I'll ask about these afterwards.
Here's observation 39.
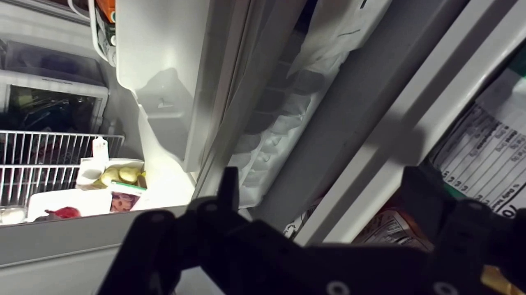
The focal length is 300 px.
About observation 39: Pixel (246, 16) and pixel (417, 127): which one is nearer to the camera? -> Of pixel (246, 16) and pixel (417, 127), the shallower in depth is pixel (417, 127).
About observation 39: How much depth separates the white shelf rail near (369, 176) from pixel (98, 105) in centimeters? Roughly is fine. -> Seen from the camera, pixel (98, 105) lies further off than the white shelf rail near (369, 176) by about 104 centimeters.
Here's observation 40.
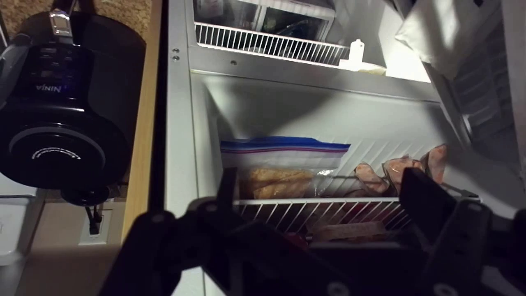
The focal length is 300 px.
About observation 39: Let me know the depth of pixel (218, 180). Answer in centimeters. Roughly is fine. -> Pixel (218, 180) sits 42 centimeters from the camera.
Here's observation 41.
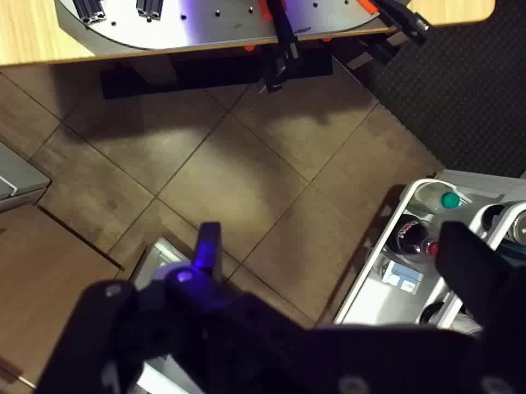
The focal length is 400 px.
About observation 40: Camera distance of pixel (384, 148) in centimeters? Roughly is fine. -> In camera coordinates, pixel (384, 148) has a depth of 64 centimeters.
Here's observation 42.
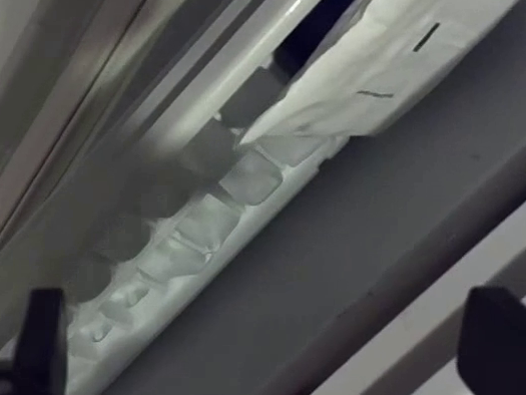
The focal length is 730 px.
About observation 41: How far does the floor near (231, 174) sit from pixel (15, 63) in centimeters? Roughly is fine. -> Between pixel (15, 63) and the floor near (231, 174), the distance is 85 centimeters.
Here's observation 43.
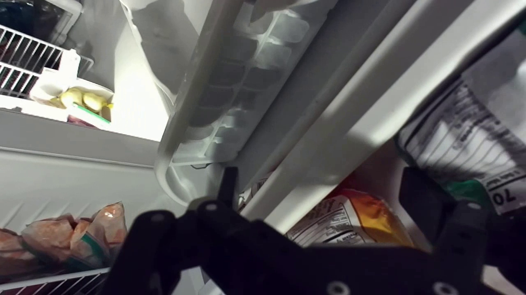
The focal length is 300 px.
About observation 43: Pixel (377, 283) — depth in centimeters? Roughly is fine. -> Pixel (377, 283) lies at roughly 8 centimeters from the camera.
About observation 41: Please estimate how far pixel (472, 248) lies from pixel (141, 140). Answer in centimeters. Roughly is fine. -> Between pixel (472, 248) and pixel (141, 140), the distance is 119 centimeters.
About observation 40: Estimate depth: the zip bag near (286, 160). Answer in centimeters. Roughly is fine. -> The depth of the zip bag near (286, 160) is 59 centimeters.
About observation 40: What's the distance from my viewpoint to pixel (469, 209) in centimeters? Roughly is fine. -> The distance between the lens and pixel (469, 209) is 12 centimeters.
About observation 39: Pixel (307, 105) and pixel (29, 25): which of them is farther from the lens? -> Of the pair pixel (307, 105) and pixel (29, 25), the one farther out is pixel (29, 25).
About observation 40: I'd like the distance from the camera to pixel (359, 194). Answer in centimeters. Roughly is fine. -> The camera is separated from pixel (359, 194) by 69 centimeters.
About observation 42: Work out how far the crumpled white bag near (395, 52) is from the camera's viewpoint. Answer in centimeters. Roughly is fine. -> The crumpled white bag near (395, 52) is at a depth of 36 centimeters.
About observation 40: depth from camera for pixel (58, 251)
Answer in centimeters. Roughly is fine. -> Pixel (58, 251) is at a depth of 85 centimeters.
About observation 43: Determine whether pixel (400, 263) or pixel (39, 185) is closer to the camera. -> In the comparison between pixel (400, 263) and pixel (39, 185), the closer to the camera is pixel (400, 263).
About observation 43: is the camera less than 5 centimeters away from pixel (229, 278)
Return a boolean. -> false
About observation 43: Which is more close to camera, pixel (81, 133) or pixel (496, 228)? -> The nearer to the camera, of pixel (81, 133) and pixel (496, 228), is pixel (496, 228).
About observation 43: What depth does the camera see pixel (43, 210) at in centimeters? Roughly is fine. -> The depth of pixel (43, 210) is 49 centimeters.
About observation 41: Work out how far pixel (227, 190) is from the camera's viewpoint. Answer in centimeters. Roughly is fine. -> From the lens, pixel (227, 190) is about 128 centimeters away.
